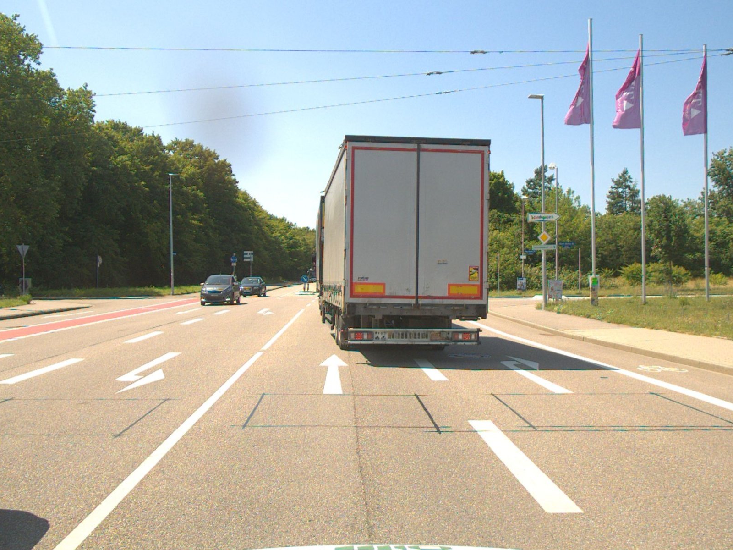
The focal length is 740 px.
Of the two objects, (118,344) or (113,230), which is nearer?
(118,344)

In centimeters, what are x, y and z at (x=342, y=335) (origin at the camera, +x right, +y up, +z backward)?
(-51, -120, -1545)

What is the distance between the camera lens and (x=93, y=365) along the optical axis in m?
12.0

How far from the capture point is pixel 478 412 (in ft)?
27.1

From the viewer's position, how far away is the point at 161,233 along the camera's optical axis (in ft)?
243

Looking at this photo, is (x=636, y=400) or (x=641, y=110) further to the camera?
(x=641, y=110)

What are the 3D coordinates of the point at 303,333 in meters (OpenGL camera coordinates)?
(-1.65, -1.45, -19.12)

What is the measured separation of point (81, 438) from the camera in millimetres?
6740

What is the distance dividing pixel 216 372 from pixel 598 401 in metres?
5.61

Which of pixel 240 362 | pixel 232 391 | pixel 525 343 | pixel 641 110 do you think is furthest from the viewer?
pixel 641 110

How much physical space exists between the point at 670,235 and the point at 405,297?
151 feet

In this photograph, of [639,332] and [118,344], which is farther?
[639,332]

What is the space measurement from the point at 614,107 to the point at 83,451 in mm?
33837

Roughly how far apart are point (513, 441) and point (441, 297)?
18.4 feet

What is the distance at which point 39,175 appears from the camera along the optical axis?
5811cm

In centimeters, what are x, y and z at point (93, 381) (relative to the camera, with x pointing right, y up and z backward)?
(-385, -142, -1038)

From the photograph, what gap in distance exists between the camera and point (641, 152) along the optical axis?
35.1 metres

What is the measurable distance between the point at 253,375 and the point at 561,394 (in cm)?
457

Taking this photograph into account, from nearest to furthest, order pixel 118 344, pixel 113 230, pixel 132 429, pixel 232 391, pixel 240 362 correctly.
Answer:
pixel 132 429 < pixel 232 391 < pixel 240 362 < pixel 118 344 < pixel 113 230

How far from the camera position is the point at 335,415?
26.3 feet

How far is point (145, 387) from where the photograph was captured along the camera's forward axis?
32.5ft

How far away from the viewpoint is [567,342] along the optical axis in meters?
17.8

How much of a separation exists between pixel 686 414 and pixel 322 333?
12019 mm
